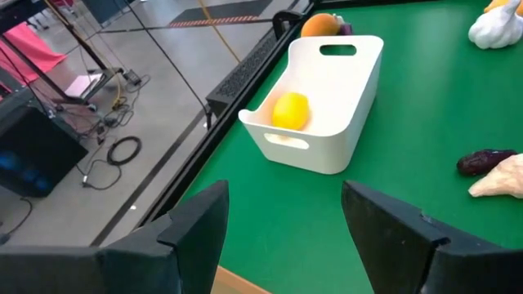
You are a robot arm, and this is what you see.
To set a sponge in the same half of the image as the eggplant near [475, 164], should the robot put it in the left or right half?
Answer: right
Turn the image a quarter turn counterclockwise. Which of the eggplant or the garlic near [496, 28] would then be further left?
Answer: the garlic
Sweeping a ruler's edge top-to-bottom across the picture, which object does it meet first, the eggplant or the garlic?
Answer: the garlic
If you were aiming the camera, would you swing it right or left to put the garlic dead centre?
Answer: right
